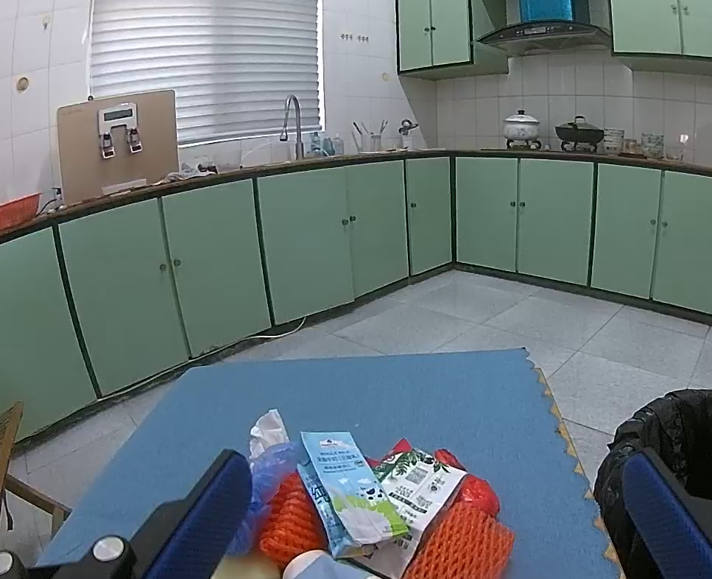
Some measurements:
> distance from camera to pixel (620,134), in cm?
I'd say 198 centimetres.
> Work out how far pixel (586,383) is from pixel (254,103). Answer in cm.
Just about 216 centimetres.
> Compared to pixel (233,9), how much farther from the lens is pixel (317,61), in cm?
45 centimetres behind.
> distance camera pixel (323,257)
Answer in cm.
Estimated at 218 centimetres.
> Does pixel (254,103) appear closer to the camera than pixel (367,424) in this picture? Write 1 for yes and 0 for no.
0
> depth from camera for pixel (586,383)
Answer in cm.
Roughly 144 centimetres.
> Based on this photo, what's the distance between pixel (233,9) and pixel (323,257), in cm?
About 150 centimetres.
